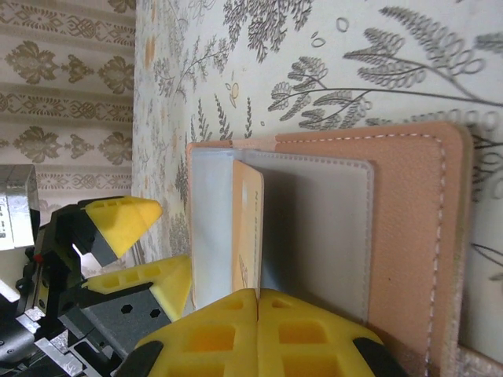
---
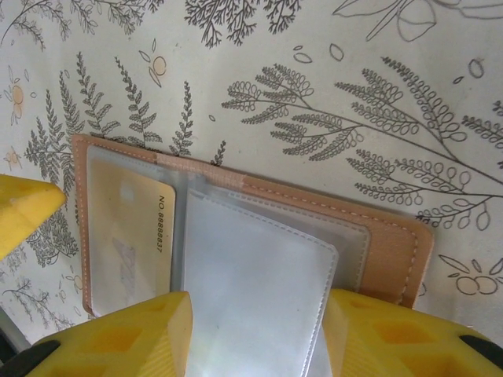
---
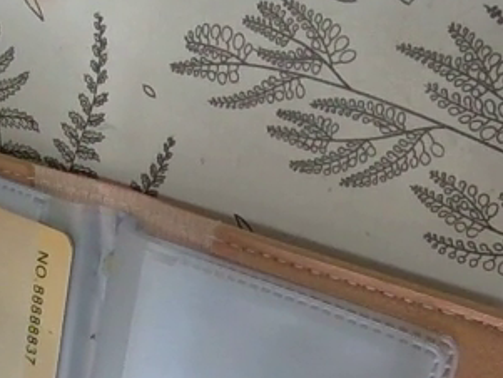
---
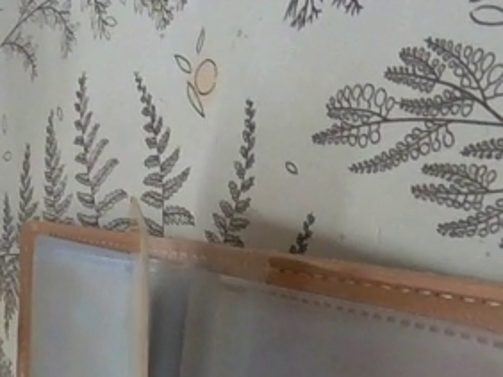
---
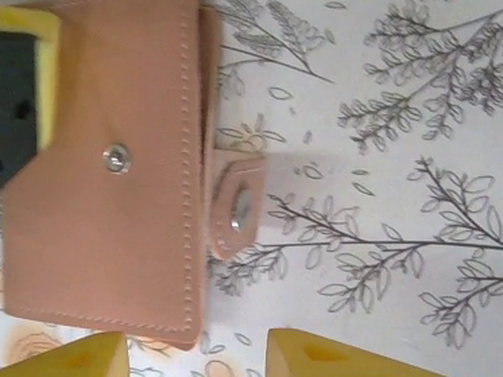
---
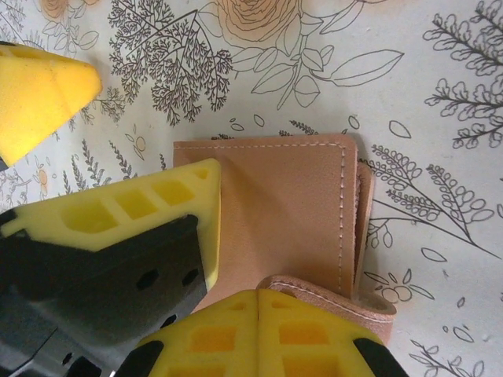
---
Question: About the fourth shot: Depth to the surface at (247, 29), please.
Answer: roughly 140 mm

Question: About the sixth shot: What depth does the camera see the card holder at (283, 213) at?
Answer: roughly 102 mm

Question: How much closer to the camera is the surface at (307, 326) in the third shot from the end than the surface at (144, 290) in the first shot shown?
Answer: 60 mm

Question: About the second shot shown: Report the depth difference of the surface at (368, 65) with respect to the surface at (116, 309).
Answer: roughly -73 mm

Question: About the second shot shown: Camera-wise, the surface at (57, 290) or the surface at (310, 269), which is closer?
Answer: the surface at (310, 269)

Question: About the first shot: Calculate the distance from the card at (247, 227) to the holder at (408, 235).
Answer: roughly 54 mm

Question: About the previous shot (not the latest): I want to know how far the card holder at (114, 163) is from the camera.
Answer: roughly 152 mm

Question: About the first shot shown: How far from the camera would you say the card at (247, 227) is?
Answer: roughly 104 mm

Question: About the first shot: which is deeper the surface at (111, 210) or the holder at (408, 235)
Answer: the surface at (111, 210)

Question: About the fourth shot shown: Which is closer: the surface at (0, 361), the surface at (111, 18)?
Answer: the surface at (111, 18)

